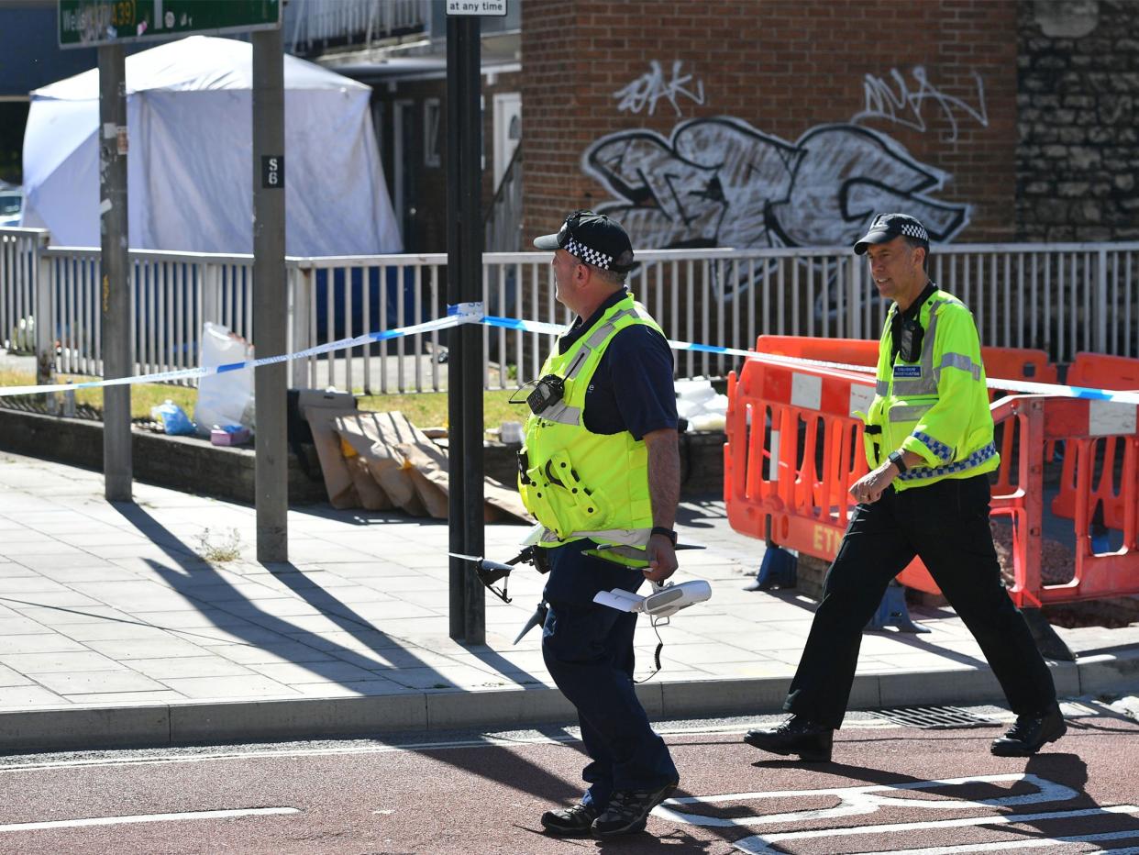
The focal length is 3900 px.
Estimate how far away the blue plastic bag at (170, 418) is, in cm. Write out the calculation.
Opposite edges: (164, 401), (193, 435)
Physical size ≈ 29.8 cm
Apparent size = √((193 − 164)² + (435 − 401)²) = 45 px
Distance from the camera = focal length × physical size ÷ apparent size = 3900 × 29.8 ÷ 45 = 2582.7 cm
